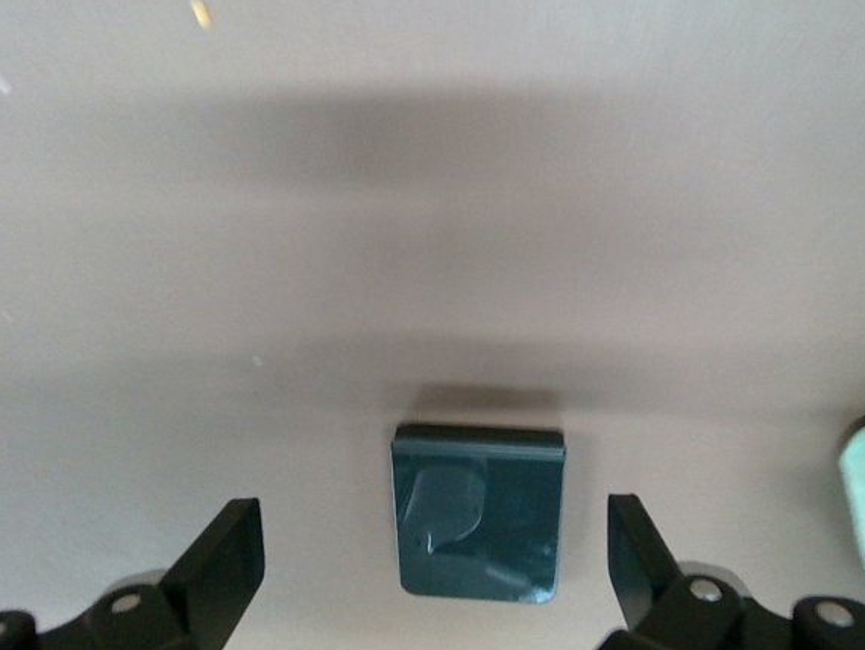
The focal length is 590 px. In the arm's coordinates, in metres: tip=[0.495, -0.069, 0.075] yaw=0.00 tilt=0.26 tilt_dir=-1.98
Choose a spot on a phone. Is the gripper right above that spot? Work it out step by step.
Phone: at (478, 515)
Where the gripper would land: (465, 373)
Gap right in the image ≈ 0.006 m
Gap up in the image ≈ -0.060 m
Image right, in the arm's axes = (cos(yaw), sin(yaw)) = (cos(0.00), sin(0.00)) = (1.000, 0.000)
Image up, in the arm's axes = (-sin(yaw), cos(yaw)) = (0.000, 1.000)
Move = gap right × image right + gap up × image up = 0.006 × (1.000, 0.000) + (-0.060) × (0.000, 1.000) = (0.006, -0.060) m
New position = tip + move = (0.495, -0.069) + (0.006, -0.060) = (0.501, -0.129) m
Distance to move = √(0.006² + (-0.060)²) = 0.060 m
Lined up (within 0.02 m)? 0.060 ≥ 0.02, so no
